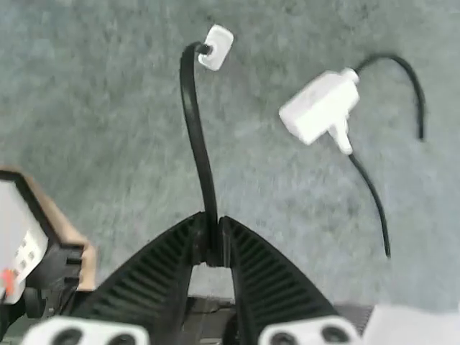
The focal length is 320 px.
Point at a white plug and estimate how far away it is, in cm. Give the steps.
Pixel: (318, 111)
Edges: (286, 103), (349, 111)
Size in the image = √((349 - 286)² + (111 - 103)²) = 64 px
Actual size ≈ 4.6 cm
Distance = focal length × actual size / size in the image = 320 × 4.6 / 64 = 23.0 cm
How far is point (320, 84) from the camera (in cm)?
23.5
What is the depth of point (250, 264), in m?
0.102
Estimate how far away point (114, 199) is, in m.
0.234
